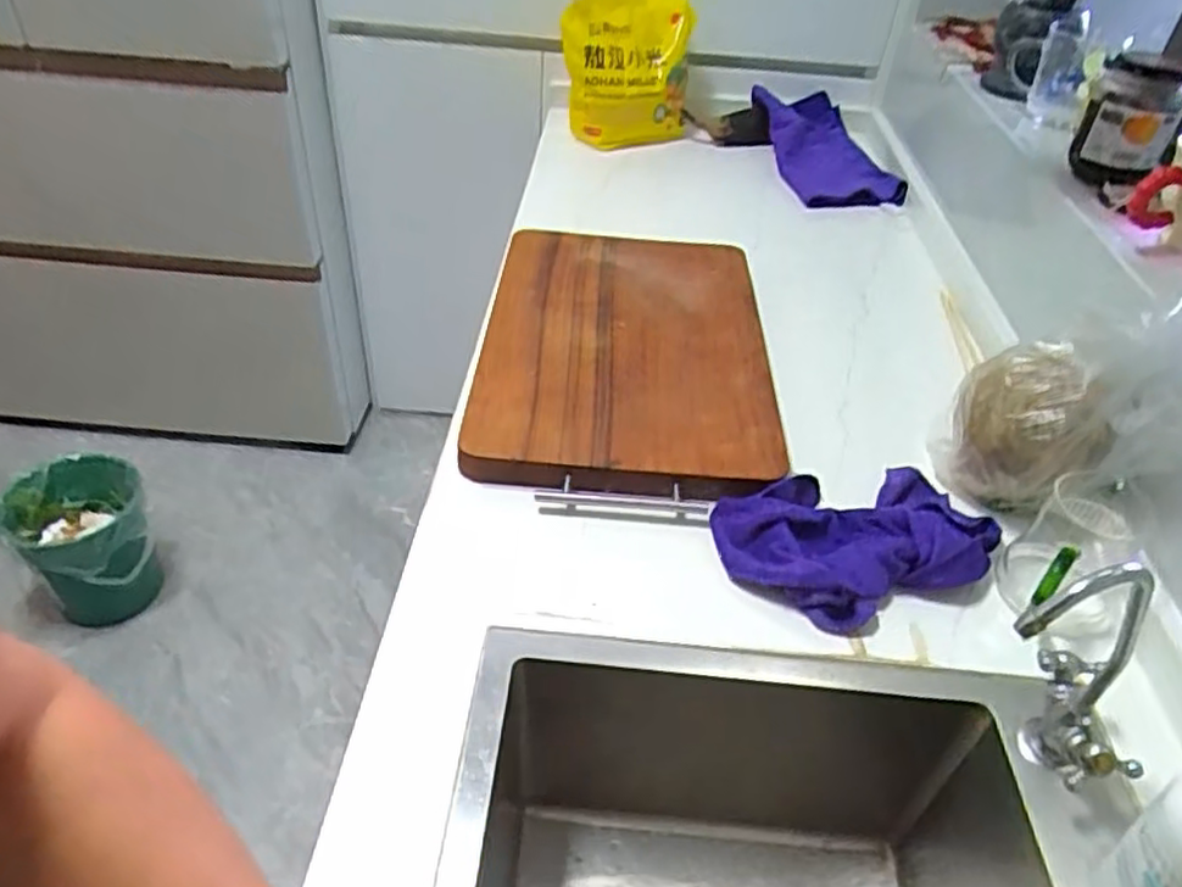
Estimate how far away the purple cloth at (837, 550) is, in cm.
67.7
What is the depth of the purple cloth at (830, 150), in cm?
128.3
